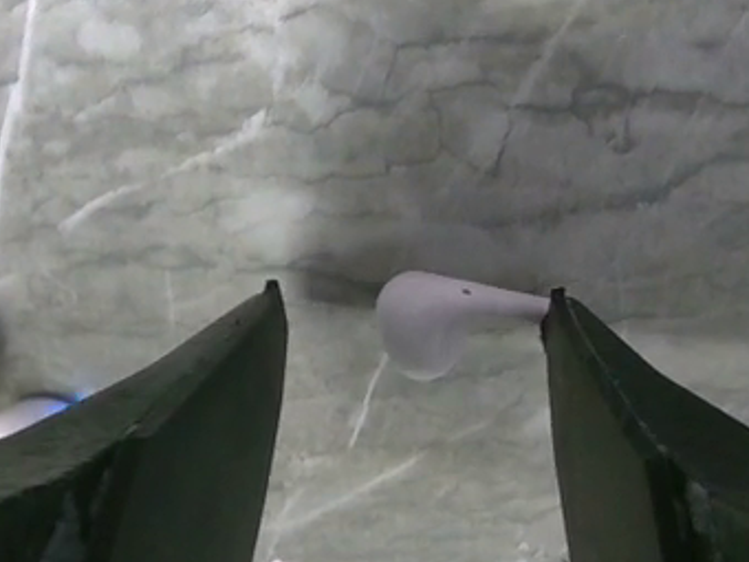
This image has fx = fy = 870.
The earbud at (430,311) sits 8 mm from the gripper's fingertips.
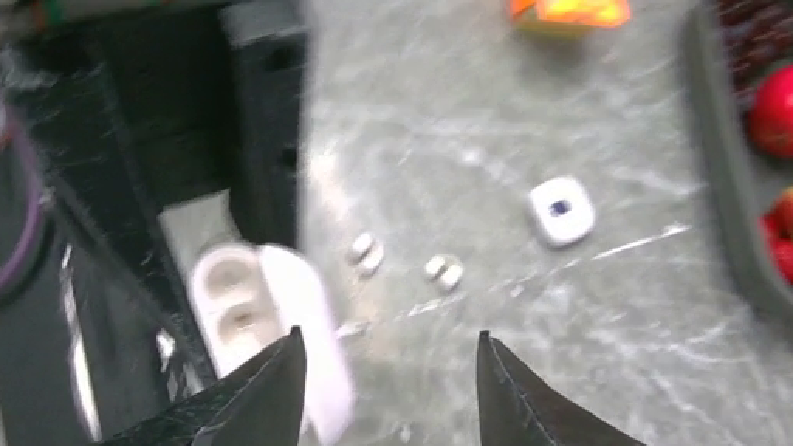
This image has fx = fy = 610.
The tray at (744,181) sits 441 mm from the gripper's fingertips.
